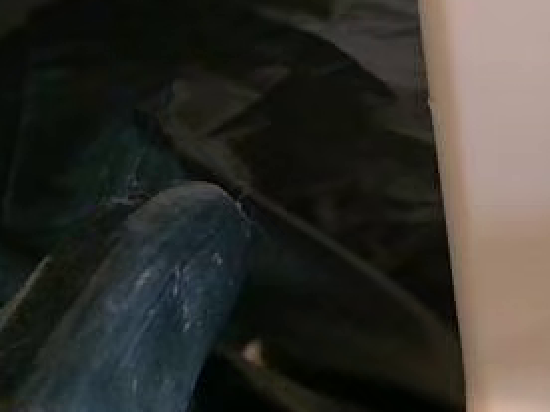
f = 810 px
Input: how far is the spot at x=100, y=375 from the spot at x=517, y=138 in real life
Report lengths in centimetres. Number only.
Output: 4.3
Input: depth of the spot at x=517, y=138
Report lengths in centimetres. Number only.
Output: 7.7
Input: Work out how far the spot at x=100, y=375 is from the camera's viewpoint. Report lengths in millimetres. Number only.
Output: 69
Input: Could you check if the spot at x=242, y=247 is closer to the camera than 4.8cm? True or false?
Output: false
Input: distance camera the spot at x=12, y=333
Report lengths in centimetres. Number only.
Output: 7.1
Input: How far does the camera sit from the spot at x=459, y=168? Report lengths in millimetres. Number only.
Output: 81
